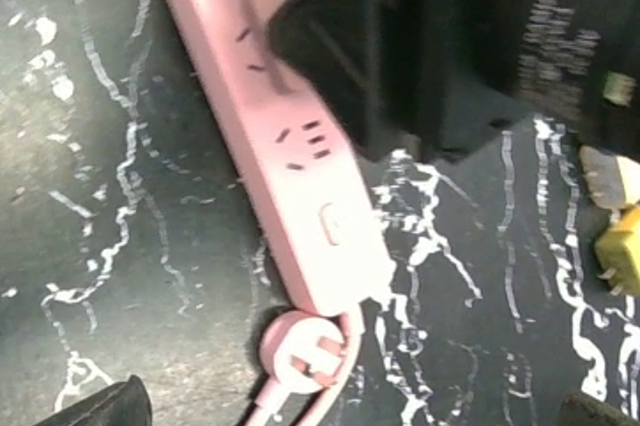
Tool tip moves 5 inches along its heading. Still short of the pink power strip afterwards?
Yes
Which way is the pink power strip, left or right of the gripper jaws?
left
